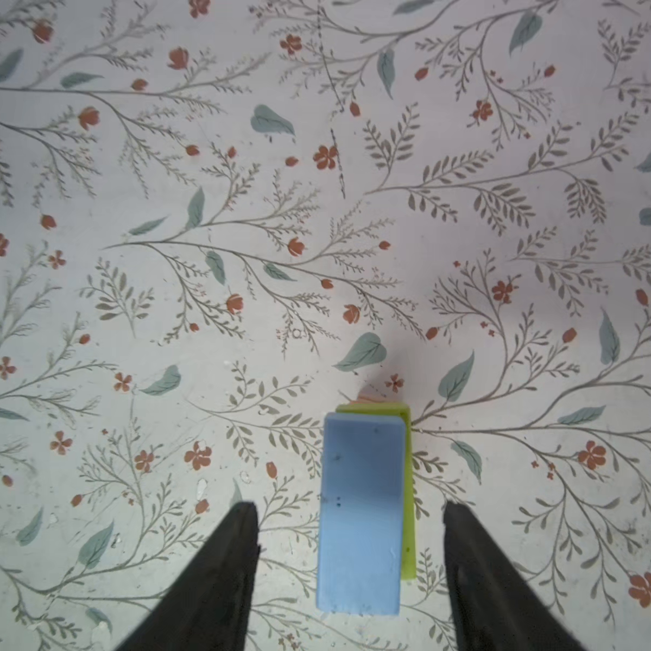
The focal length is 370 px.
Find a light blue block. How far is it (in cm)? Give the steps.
Pixel: (362, 453)
Endpoints: (320, 512), (402, 515)
Apparent span = sqrt((402 - 320)**2 + (515 - 512)**2) = 82 px
True span ~ 2.8 cm
Depth = focal length * true span / apparent span = 370 * 2.8 / 82 = 12.6 cm
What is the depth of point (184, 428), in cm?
23.5
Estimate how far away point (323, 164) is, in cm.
24.6
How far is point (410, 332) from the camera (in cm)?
23.3
